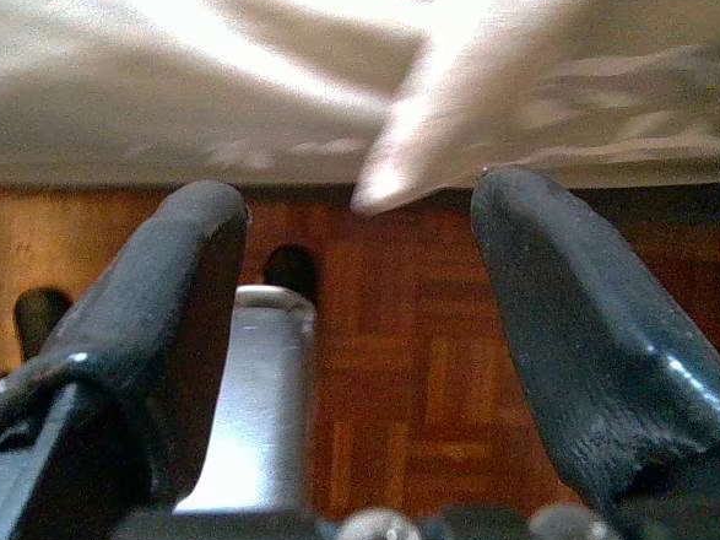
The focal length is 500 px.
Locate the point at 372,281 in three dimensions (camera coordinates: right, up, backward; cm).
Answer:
(1.6, -1.5, -66.8)

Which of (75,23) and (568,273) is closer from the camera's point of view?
(568,273)

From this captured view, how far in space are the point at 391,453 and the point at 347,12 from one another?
0.65 metres

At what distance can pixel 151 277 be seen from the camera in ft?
0.20

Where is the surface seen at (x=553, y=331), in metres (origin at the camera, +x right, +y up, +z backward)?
(0.027, -0.009, -0.071)

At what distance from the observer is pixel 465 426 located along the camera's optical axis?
724 mm

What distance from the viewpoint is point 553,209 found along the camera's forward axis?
0.245 feet

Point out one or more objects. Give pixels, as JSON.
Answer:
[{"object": "beige sheet", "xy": [451, 114]}]

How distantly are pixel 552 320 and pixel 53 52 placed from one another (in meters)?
0.21

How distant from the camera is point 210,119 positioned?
0.22 m

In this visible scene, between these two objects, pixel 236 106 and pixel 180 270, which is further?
pixel 236 106

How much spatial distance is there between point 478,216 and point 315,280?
573 millimetres

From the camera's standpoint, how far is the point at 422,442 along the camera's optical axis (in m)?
0.72

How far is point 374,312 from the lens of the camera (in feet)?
2.23

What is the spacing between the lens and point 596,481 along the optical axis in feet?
0.21

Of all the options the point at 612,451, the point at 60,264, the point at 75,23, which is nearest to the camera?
the point at 612,451

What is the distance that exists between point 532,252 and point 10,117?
222 millimetres

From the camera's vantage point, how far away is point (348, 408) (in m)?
0.70
